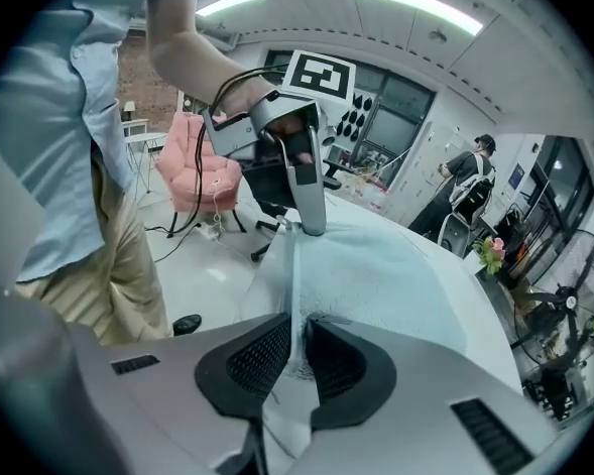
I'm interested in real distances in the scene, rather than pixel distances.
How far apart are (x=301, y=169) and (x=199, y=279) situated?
3.366 ft

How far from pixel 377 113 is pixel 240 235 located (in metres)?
3.218

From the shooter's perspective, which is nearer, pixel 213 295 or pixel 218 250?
pixel 213 295

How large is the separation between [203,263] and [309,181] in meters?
1.082

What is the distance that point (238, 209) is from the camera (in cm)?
150.9

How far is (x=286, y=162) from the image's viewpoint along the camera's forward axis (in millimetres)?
132

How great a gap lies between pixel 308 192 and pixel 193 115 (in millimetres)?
1627

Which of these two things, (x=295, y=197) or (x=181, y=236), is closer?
(x=295, y=197)

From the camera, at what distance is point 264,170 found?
17.4 centimetres

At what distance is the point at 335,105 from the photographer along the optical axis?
0.110m

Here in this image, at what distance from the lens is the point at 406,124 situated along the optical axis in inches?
81.87

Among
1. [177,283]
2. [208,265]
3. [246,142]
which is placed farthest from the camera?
[208,265]

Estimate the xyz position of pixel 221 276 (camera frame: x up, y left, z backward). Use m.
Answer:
(-0.258, 0.499, -0.933)

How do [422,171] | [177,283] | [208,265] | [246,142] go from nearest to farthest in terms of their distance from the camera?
[246,142]
[177,283]
[208,265]
[422,171]

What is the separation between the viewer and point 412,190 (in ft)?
6.562

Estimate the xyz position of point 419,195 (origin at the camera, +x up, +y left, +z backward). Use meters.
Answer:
(0.677, -1.918, -1.981)

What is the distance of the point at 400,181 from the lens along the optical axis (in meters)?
2.091

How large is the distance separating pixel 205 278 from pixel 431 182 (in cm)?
301.7

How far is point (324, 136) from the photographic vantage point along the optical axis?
0.164m

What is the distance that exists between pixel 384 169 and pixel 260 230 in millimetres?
2709

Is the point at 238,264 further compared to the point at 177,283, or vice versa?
the point at 238,264

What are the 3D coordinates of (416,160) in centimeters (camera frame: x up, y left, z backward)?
(116.3, -178.0, -180.8)

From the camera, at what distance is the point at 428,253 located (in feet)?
1.072
